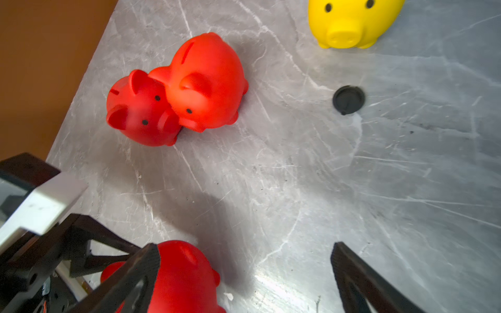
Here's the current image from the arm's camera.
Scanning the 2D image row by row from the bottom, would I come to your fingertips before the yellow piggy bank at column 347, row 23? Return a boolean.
True.
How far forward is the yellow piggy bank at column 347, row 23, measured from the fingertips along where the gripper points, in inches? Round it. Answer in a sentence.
In the pointing direction, the distance still to close between the jaws and the yellow piggy bank at column 347, row 23 is 6 inches.
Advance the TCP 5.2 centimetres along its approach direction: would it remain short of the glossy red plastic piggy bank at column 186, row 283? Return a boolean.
false
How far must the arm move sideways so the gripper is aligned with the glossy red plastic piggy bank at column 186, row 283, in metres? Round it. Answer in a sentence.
The left-right offset of the glossy red plastic piggy bank at column 186, row 283 with respect to the end effector is 0.05 metres left.
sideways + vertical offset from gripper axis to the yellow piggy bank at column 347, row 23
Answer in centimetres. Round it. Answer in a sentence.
Aligning the claw with the yellow piggy bank at column 347, row 23 in gripper coordinates takes 10 centimetres right and 12 centimetres up.
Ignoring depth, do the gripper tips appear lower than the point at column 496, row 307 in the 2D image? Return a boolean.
False.
